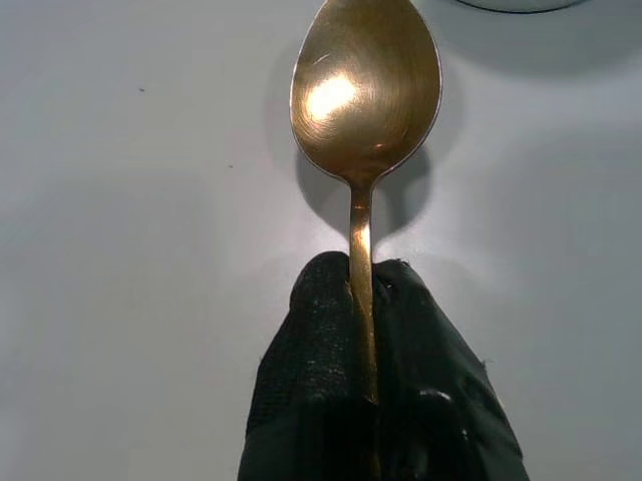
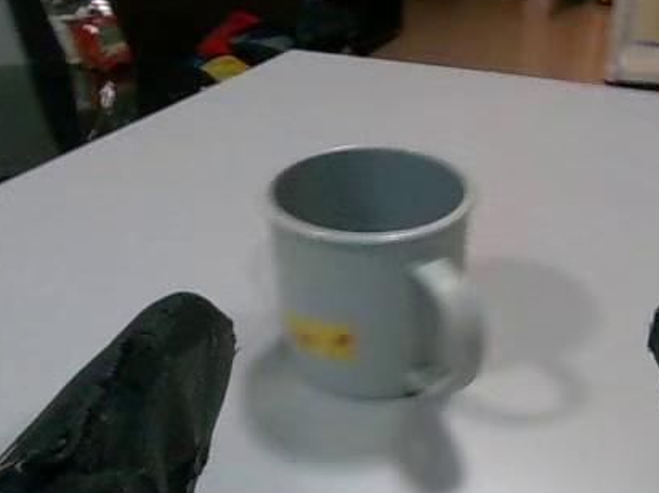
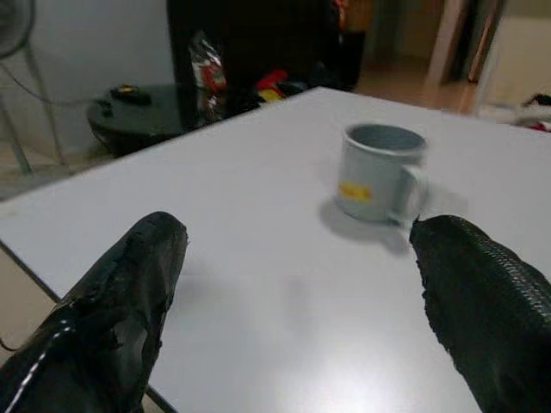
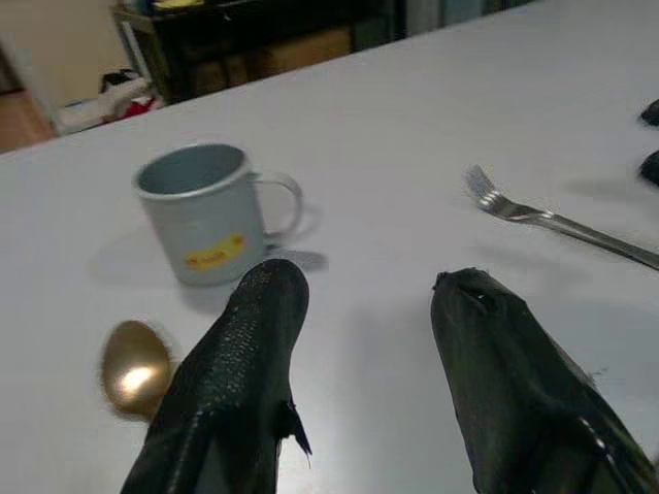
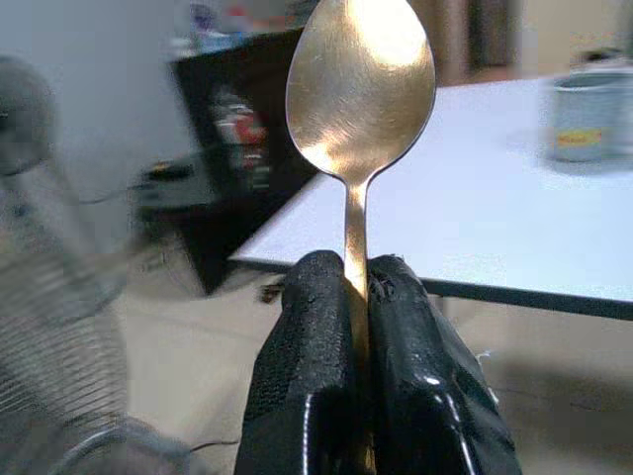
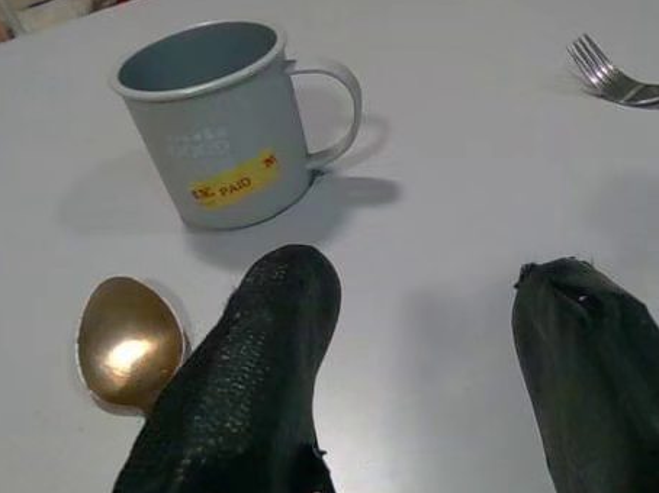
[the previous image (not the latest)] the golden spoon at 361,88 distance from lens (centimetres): 11.8
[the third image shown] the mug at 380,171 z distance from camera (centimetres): 29.6
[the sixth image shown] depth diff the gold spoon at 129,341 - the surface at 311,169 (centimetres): -6.2
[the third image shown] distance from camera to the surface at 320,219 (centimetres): 33.3
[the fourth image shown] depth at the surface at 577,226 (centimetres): 30.6
